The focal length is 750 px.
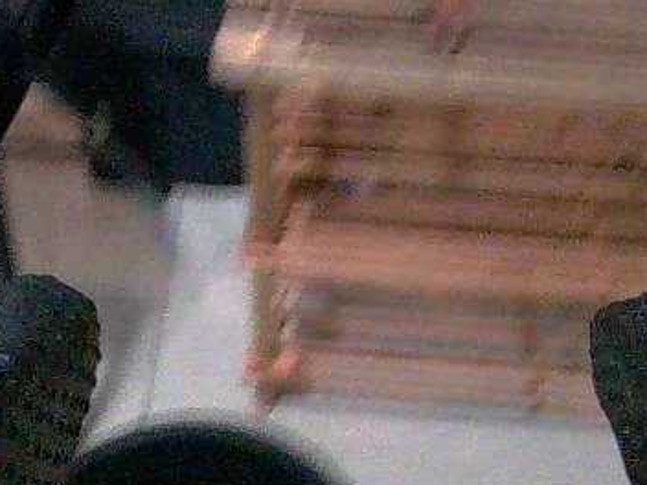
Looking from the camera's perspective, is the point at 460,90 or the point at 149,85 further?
the point at 149,85

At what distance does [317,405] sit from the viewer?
2.609 feet

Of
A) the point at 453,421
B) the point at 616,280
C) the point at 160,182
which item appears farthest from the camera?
the point at 160,182

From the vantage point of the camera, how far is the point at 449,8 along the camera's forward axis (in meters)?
0.442

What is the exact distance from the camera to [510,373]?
2.585ft

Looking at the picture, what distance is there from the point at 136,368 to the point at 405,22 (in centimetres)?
51.7

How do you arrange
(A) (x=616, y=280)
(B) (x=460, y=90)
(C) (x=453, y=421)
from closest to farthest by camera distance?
(B) (x=460, y=90)
(A) (x=616, y=280)
(C) (x=453, y=421)

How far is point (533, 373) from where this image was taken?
786 millimetres

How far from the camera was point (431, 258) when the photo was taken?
57.9 centimetres

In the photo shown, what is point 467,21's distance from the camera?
1.464ft

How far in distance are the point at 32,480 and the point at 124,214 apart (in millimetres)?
892

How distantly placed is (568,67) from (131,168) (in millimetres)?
615

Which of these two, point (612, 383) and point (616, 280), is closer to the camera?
point (612, 383)

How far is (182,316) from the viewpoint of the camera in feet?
2.784

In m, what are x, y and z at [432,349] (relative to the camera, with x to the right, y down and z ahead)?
(0.120, 0.120, 0.822)

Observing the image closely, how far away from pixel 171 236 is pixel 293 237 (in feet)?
1.196

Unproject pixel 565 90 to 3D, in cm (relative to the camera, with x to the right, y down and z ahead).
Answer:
(13.8, -8.6, 42.7)

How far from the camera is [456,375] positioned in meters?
0.787

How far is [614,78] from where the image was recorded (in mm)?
434

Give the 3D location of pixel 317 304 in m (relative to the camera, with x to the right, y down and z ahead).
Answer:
(-0.008, 0.072, 0.851)

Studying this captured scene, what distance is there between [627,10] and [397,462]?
48.1 cm

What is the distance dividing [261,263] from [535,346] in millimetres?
365

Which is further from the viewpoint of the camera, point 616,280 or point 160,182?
point 160,182
